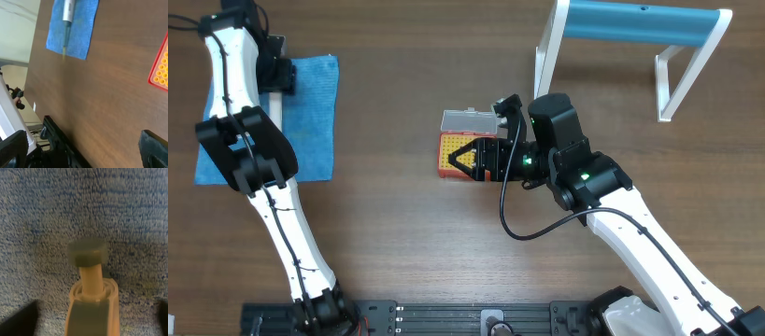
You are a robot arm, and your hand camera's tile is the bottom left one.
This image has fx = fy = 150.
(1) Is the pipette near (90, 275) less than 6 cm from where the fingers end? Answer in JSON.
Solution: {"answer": true}
